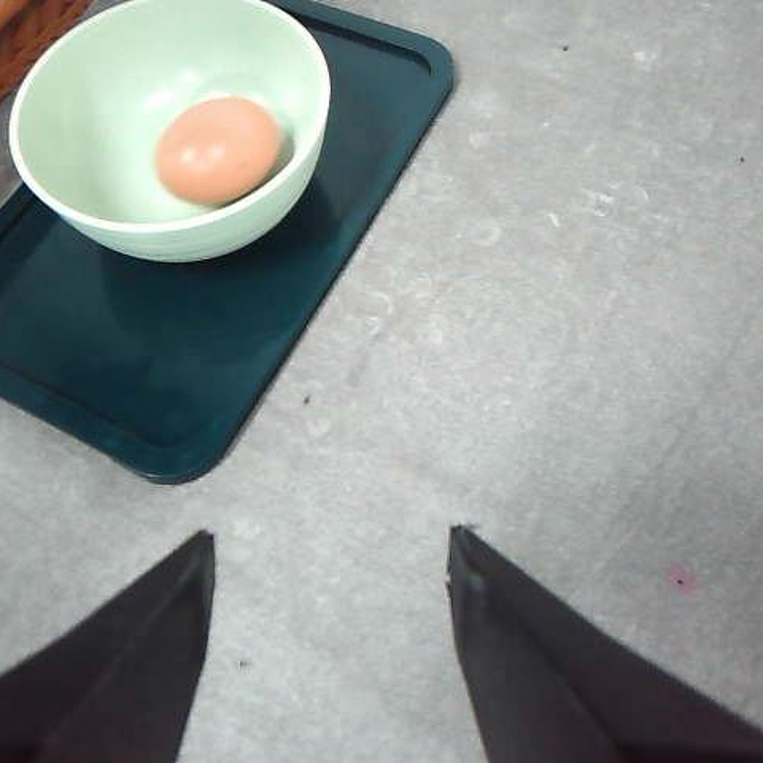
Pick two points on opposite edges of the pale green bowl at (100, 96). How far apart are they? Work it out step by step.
Actual span ≈ 12.8 cm
Edge pixels: (10, 131), (323, 131)
Span in pixels = 323 − 10 = 313 px
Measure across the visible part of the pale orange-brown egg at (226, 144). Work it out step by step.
Actual span ≈ 5.5 cm
Edge pixels: (166, 185), (269, 116)
Span in pixels = √((269 − 166)² + (185 − 116)²) = 124 px
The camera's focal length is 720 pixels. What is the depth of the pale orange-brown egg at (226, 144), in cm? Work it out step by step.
Distance = focal length × actual span ÷ span in pixels = 720 × 5.5 ÷ 124 = 31.9 cm
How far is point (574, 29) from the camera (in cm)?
38.5
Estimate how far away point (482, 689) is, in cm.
10.4
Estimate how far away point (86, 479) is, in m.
0.296
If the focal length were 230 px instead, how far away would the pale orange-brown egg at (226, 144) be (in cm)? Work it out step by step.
Distance = focal length × actual span ÷ span in pixels = 230 × 5.5 ÷ 124 = 10.2 cm
